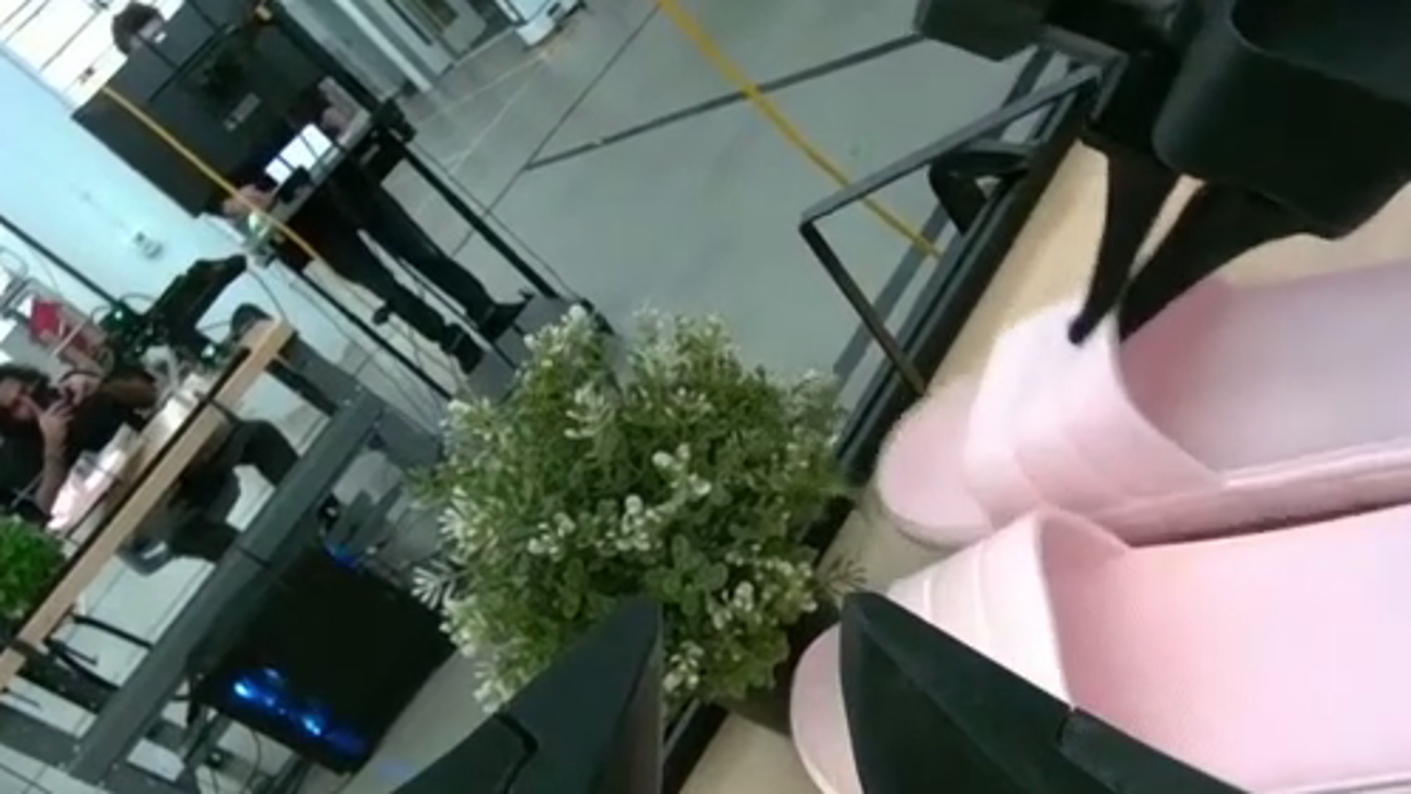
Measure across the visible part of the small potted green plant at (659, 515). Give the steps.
True span ≈ 15.1 cm
Opposite edges: (422, 501), (818, 525)
Apparent span = √((818 - 422)² + (525 - 501)²) = 397 px
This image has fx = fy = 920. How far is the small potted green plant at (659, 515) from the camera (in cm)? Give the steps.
Depth = focal length · true span / apparent span = 920 · 15.1 / 397 = 35.0 cm
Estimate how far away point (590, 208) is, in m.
3.740
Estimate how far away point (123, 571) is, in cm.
326.4
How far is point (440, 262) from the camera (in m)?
3.151
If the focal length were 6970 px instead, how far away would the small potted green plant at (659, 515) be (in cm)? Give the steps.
Depth = focal length · true span / apparent span = 6970 · 15.1 / 397 = 265.1 cm
